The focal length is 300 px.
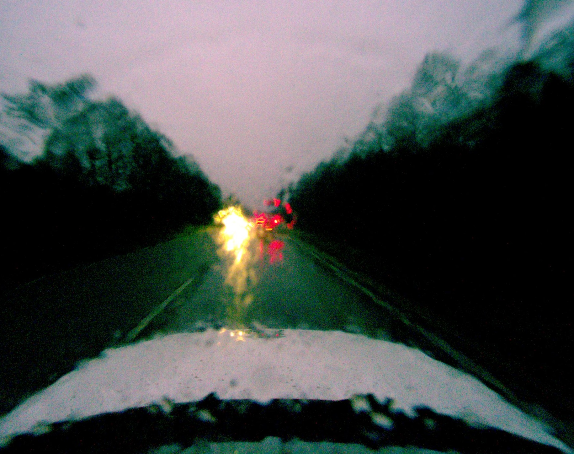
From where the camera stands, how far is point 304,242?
17433 mm

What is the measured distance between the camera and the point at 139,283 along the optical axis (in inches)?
267

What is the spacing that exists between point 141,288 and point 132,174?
18.9 m

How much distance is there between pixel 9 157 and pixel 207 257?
1065 cm

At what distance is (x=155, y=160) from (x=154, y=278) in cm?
2723

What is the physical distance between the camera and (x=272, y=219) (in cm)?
2305

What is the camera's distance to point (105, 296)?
568 cm

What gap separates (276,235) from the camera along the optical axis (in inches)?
903

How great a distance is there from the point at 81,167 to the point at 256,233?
1221 centimetres

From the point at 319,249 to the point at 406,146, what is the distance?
42.7ft

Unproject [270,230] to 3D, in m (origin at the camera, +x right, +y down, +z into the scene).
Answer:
(-1.24, 0.27, 22.84)

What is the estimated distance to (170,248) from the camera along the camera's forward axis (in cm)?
1400

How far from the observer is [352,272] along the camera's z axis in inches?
340

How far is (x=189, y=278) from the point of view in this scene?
7.29 metres

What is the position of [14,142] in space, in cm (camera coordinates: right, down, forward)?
(-1328, -405, 1342)

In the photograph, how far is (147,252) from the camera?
479 inches

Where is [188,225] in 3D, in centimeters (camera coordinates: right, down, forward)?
(-1260, -20, 3798)
